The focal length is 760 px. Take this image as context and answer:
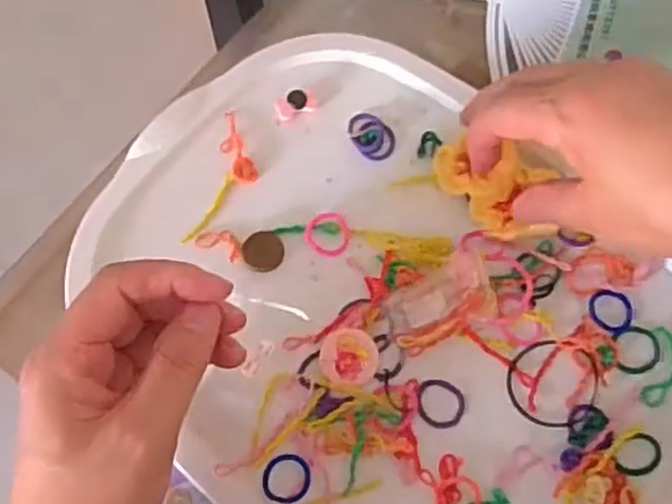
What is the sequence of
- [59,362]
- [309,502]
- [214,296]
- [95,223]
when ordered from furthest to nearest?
1. [95,223]
2. [309,502]
3. [214,296]
4. [59,362]

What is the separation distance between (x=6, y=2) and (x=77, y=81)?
0.673 ft

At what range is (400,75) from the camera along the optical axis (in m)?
0.419

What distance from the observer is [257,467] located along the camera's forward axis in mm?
347

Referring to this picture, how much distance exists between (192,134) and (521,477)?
0.237 m

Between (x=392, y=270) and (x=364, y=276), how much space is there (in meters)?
0.015

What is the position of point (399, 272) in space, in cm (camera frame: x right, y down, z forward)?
(3.1, 1.0, 37.2)

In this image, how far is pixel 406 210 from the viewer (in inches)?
15.54

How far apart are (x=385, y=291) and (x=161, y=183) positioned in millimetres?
129

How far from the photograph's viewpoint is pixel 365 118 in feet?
1.348

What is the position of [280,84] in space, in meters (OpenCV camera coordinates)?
(-0.030, -0.092, 0.416)

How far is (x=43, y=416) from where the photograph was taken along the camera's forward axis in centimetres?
26.0

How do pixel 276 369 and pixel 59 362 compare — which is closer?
pixel 59 362

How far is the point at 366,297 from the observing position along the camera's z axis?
0.375 m

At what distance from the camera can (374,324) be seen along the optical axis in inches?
14.50

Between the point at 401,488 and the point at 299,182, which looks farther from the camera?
the point at 299,182

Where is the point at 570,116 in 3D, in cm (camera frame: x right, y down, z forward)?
(8.9, -5.2, 29.3)

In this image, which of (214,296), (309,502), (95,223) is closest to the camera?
(214,296)

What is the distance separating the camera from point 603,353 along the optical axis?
0.359 metres

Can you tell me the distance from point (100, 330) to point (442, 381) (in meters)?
0.167

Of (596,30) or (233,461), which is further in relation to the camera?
(596,30)

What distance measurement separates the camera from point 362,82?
417 mm

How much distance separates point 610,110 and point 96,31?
1556 mm
